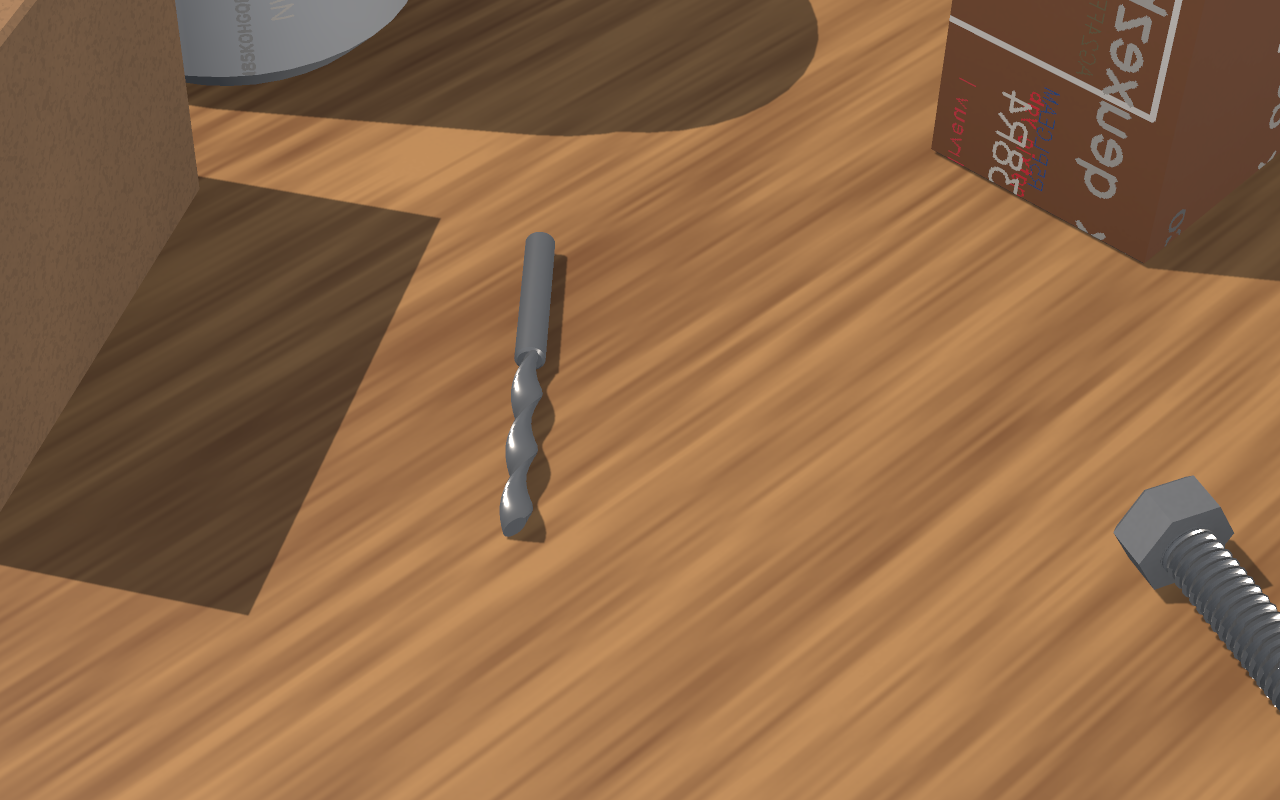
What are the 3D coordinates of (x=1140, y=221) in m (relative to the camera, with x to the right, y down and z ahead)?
(0.074, -0.026, 0.338)

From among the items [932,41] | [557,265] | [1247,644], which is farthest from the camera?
[932,41]

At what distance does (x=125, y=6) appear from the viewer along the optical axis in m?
0.309

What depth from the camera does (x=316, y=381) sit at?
32.0 cm

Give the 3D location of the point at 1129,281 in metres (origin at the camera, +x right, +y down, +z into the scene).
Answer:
(0.072, -0.018, 0.340)

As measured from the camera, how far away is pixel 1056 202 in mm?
348

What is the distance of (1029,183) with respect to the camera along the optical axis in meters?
0.350

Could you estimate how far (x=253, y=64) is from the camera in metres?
0.360

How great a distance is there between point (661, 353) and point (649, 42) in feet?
0.252

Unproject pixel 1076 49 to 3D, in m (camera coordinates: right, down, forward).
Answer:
(0.063, -0.050, 0.330)

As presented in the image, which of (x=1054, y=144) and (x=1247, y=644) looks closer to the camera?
(x=1247, y=644)

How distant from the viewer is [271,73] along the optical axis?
363 mm

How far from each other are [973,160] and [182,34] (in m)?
0.124

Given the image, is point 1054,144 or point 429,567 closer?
point 429,567

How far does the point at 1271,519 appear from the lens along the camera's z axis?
1.002 feet

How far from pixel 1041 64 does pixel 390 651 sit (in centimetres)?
13.1

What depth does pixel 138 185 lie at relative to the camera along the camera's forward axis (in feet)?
1.066

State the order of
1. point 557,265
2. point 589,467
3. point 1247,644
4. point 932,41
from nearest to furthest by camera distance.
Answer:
point 1247,644 < point 589,467 < point 557,265 < point 932,41

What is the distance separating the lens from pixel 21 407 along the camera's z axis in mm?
299

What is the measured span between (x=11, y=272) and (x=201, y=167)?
0.069 metres

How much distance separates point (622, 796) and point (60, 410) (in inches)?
3.87

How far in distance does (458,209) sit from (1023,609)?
109mm
